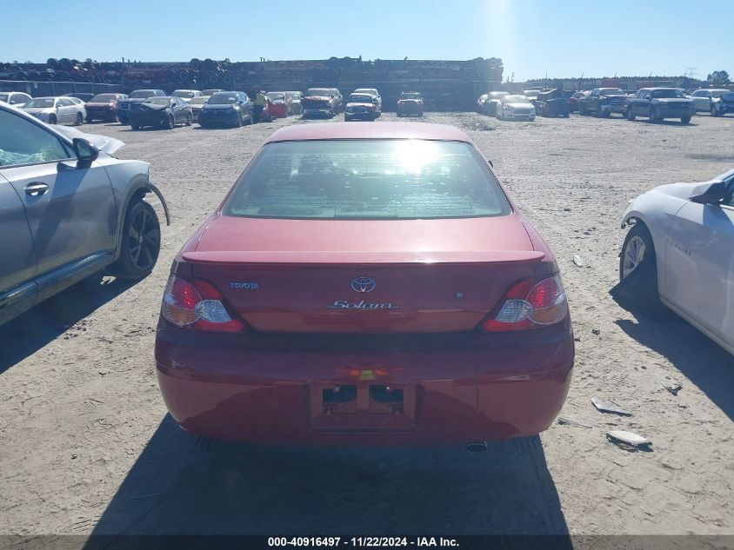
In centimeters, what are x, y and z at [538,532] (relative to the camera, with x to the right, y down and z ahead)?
(74, 111, 239)

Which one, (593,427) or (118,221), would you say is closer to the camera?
(593,427)

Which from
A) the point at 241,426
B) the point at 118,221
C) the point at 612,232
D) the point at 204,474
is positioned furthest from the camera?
the point at 612,232

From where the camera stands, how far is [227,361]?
2282 millimetres

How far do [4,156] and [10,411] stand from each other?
1.93m

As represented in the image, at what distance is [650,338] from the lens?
4.39 m

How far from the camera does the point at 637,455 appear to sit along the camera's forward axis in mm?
2950

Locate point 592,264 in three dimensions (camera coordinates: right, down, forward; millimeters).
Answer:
(2498, -115, 6135)

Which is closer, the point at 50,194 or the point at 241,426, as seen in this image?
the point at 241,426

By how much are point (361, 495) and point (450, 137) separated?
228 centimetres

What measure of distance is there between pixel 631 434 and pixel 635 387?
0.63m

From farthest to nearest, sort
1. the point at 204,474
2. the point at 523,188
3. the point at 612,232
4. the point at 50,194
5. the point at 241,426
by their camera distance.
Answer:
the point at 523,188 → the point at 612,232 → the point at 50,194 → the point at 204,474 → the point at 241,426

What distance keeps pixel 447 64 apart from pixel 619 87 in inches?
844

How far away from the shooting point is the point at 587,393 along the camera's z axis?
3.59 metres

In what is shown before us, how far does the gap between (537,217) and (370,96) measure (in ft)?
90.8

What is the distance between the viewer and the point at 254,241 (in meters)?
2.52

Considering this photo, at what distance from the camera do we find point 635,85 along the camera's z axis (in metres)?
59.3

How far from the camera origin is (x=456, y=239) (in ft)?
8.33

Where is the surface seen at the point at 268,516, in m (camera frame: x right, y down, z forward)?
(-0.44, 1.08, 2.48)

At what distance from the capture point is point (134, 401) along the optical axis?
11.4 feet

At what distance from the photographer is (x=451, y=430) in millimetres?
2324

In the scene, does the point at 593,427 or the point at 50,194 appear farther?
the point at 50,194

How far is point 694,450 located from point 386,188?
219 centimetres
